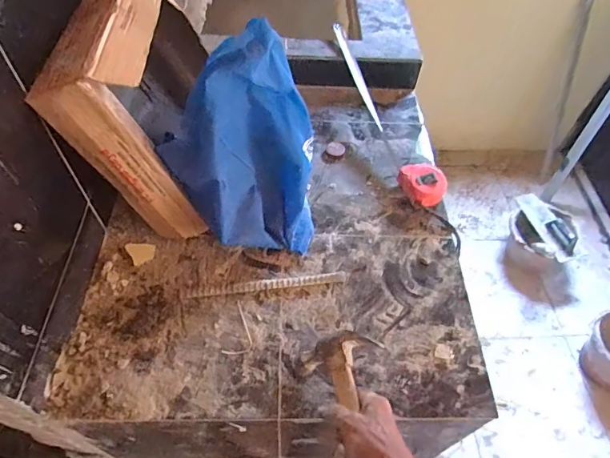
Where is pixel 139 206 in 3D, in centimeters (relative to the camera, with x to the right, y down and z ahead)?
(-25.0, -3.3, 66.6)

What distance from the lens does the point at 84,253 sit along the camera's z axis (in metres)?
0.67

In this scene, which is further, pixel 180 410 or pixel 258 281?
pixel 258 281

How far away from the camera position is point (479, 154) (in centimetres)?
215.0

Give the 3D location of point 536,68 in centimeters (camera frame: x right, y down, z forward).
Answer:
(104.5, -72.4, 198.5)

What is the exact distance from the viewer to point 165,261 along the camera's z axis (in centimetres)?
71.8

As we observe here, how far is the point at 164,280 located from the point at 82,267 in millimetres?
119

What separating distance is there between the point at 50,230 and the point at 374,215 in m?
0.51

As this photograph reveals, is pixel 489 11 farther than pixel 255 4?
Yes

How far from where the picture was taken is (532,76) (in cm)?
200.0

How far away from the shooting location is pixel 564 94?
73.32 inches

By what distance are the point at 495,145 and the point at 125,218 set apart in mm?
1925

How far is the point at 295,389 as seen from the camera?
1.989 feet

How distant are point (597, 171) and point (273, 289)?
70.88 inches

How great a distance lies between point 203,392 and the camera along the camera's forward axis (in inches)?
23.52

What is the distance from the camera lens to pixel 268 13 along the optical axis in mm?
1437

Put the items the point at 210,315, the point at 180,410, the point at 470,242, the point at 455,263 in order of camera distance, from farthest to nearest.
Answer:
the point at 470,242 → the point at 455,263 → the point at 210,315 → the point at 180,410

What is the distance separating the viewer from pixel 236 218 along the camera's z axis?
2.230 feet

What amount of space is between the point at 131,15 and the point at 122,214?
1.054ft

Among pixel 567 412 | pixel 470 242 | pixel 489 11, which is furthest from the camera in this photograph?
pixel 489 11

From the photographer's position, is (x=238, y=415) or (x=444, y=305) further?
(x=444, y=305)

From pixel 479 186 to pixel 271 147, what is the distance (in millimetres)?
1516

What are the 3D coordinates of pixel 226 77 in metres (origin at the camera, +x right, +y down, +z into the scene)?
(-0.105, -0.202, 0.586)
